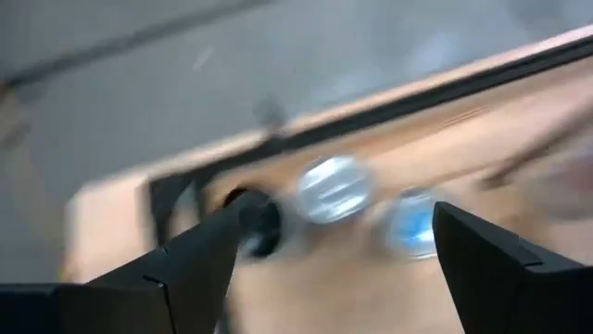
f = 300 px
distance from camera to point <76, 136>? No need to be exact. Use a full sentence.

The estimated depth of point <76, 136> from the camera is 1.49 meters.

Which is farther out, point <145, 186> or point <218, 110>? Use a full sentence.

As for point <145, 186> and point <218, 110>, the farther away is point <218, 110>.

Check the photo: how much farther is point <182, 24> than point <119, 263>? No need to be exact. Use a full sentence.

How much farther point <182, 24> is than point <119, 263> from the camera: 1.30 meters.

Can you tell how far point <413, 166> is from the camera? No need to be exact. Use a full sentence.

The range from the camera to point <413, 166> is 0.37 meters.

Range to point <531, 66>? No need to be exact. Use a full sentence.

The camera sees point <531, 66> at a depth of 0.38 meters.

